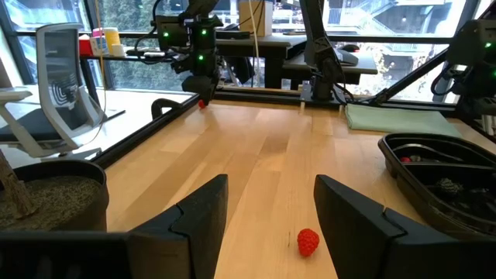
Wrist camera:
the plant pot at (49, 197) side relative to gripper (left/right) = left
sideways offset of the red raspberry from fingertips (cm; use signs: + is right) = 5.6
the plant pot above/below tool axis (wrist cam) (cm; positive means down) = 7.3
the black tupperware left or right of hand = right
